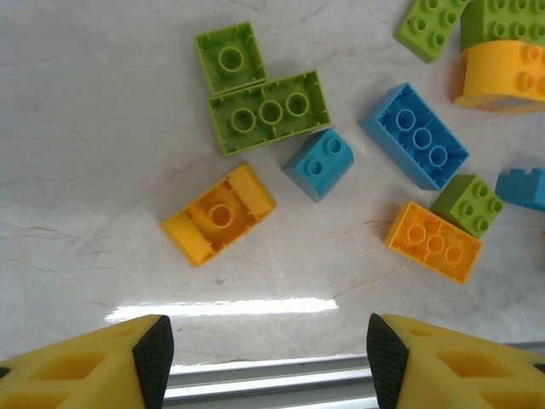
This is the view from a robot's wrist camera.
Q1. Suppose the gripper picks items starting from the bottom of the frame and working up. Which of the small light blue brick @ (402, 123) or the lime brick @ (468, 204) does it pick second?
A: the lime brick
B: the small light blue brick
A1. B: the small light blue brick

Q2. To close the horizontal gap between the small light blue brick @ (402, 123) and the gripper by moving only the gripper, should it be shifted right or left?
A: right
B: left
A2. A: right

